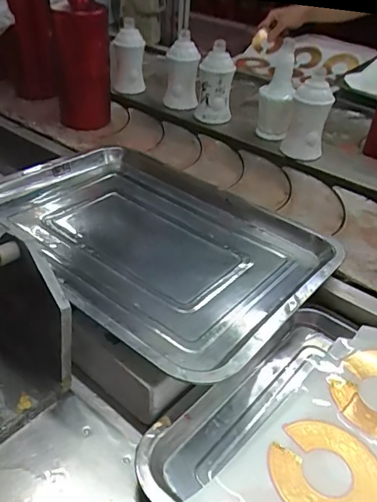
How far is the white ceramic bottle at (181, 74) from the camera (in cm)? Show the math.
Edge pixels: (184, 29), (179, 110)
Real span: about 13.7 cm
Span in pixels = sqrt((184 - 179)^2 + (110 - 29)^2) = 81 px
Focal length: about 470 px
Distance = focal length * real span / span in pixels = 470 * 13.7 / 81 = 79.5 cm
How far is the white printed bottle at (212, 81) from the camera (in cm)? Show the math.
Edge pixels: (220, 38), (211, 124)
Real span: about 13.8 cm
Span in pixels = sqrt((220 - 211)^2 + (124 - 38)^2) = 86 px
Distance = focal length * real span / span in pixels = 470 * 13.8 / 86 = 75.4 cm
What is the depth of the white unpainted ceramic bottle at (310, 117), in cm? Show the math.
Edge pixels: (322, 74), (298, 160)
Real span: about 12.8 cm
Span in pixels = sqrt((322 - 298)^2 + (160 - 74)^2) = 89 px
Distance = focal length * real span / span in pixels = 470 * 12.8 / 89 = 67.6 cm
